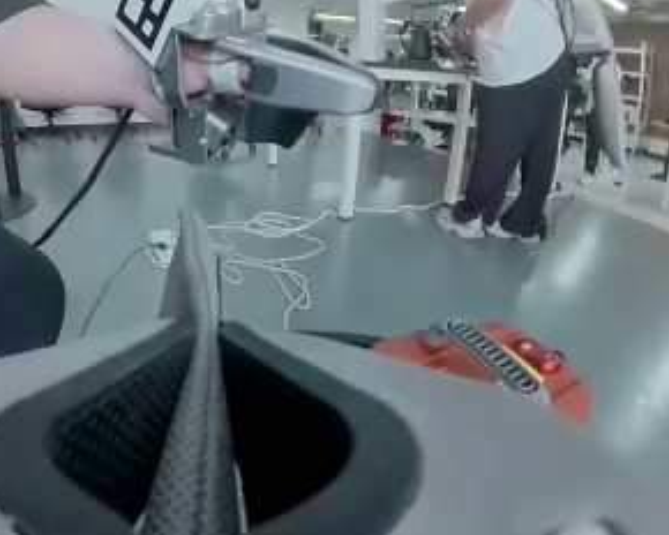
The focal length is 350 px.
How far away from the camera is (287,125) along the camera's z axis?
0.945 ft

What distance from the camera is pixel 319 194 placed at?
2.128 meters

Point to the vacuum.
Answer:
[485, 363]

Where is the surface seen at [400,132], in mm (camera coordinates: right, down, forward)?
(872, -1592, 4192)

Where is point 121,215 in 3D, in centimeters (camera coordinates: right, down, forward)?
(-104.5, -20.7, 150.5)

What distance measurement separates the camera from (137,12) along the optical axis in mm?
184

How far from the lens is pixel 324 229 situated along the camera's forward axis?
1.686 meters

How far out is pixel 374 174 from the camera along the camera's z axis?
2.692 meters

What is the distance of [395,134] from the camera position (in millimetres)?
4253

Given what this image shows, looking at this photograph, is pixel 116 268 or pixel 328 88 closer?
pixel 328 88

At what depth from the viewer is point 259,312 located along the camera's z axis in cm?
109.1

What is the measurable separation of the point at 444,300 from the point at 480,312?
0.128 metres

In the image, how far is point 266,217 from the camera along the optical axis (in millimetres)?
1715

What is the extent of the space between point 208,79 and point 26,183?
2368 millimetres

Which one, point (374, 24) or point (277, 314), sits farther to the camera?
point (374, 24)

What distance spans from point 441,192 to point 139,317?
80.44 inches

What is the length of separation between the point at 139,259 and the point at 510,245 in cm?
167.9

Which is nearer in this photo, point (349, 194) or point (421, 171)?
point (349, 194)
